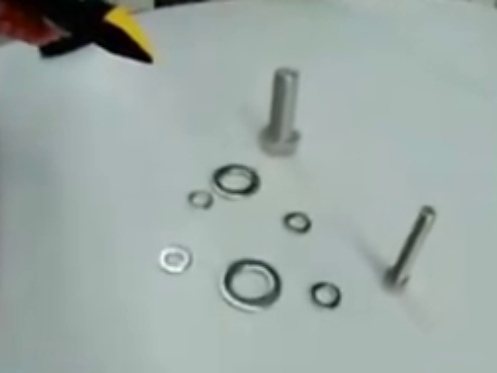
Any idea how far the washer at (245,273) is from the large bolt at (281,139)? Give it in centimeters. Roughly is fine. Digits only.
12

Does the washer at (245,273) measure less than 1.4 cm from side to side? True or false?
false

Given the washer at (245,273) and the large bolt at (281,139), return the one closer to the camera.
washer

